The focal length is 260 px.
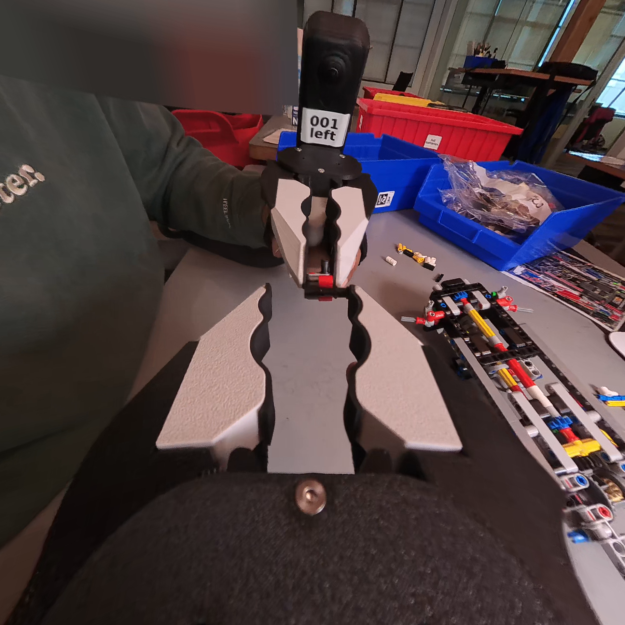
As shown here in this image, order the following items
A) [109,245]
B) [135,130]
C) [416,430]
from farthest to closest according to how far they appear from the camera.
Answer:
1. [135,130]
2. [109,245]
3. [416,430]

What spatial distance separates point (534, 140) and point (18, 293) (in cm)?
399.9

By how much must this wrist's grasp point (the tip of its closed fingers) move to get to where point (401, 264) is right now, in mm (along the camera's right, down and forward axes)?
(137, -59, 252)

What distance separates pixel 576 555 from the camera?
169mm

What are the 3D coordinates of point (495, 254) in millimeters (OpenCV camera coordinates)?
(285, -90, 409)

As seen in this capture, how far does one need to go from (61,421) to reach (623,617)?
35.1 centimetres

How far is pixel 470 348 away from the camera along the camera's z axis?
0.228 metres

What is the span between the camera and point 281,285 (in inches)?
13.31

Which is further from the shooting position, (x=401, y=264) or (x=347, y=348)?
(x=401, y=264)

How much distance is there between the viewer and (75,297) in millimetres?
192

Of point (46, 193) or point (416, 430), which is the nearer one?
point (416, 430)

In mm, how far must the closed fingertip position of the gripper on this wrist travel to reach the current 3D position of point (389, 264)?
283

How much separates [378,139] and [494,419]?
2.430 ft

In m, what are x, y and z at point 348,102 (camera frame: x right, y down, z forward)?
(0.028, -0.163, 0.203)

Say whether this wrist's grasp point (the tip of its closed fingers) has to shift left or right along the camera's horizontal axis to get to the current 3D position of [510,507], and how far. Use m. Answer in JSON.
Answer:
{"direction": "right", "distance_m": 0.039}

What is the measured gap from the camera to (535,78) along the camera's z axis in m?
2.357

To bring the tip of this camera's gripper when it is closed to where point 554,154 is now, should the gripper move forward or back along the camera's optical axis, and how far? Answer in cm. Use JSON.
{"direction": "forward", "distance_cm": 410.2}

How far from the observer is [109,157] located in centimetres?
23.8

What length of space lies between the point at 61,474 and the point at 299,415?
15.6 centimetres

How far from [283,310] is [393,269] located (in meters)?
0.189

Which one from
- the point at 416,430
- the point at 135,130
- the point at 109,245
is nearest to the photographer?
the point at 416,430

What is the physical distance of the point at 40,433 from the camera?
153 mm

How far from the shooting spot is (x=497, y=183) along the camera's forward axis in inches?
19.42

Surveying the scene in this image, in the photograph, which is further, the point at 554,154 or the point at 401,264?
the point at 554,154

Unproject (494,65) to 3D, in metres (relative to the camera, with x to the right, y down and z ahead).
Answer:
(1.857, -2.513, 2.668)

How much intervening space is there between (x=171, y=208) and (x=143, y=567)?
15.82 inches

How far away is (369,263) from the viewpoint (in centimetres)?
39.7
